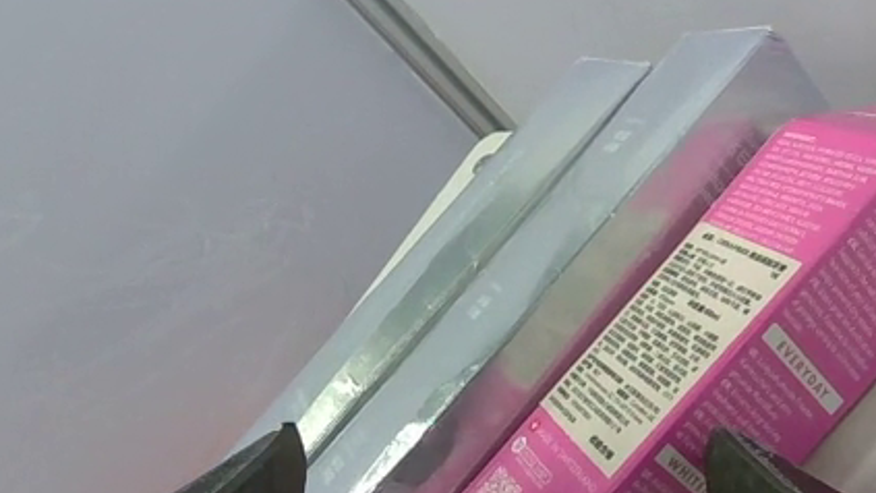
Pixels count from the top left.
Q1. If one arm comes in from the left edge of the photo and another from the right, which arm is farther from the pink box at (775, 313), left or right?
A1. left

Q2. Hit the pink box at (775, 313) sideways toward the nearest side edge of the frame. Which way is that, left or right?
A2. right

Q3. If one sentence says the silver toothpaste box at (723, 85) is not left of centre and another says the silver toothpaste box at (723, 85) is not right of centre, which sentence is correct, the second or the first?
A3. the first

